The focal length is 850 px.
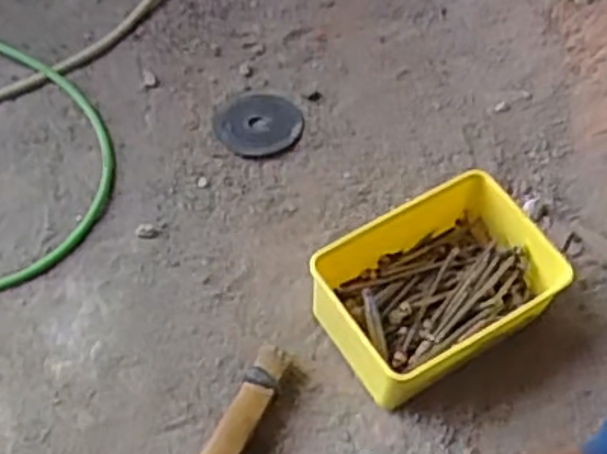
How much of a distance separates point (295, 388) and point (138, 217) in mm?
202

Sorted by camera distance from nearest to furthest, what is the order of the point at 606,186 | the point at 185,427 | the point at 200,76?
the point at 185,427 → the point at 606,186 → the point at 200,76

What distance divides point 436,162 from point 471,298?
15.4 centimetres

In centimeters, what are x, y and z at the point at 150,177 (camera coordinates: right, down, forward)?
(-13.1, -4.2, 72.7)

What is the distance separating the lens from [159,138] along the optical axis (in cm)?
75.5

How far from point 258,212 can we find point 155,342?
0.458 feet

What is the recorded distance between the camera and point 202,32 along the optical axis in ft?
2.70

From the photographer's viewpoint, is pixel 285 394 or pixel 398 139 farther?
pixel 398 139

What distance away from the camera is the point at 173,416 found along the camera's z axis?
60.5 cm

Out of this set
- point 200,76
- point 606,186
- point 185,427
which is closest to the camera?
point 185,427

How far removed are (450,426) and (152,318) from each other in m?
0.23

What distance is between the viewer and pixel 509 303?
62.9cm

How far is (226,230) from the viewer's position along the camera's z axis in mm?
693

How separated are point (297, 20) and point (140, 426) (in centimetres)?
42.1

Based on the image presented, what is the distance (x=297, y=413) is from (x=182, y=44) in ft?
1.27

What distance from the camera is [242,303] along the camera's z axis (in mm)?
650

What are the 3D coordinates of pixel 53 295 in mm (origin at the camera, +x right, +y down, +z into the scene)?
(-196, 54, 665)

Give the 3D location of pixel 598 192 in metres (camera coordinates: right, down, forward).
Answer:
(0.242, -0.028, 0.703)

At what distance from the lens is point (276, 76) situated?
786 mm

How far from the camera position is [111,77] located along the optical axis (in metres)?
0.79

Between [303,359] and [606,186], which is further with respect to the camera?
[606,186]

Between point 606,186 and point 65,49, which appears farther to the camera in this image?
point 65,49

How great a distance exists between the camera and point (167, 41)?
818 millimetres
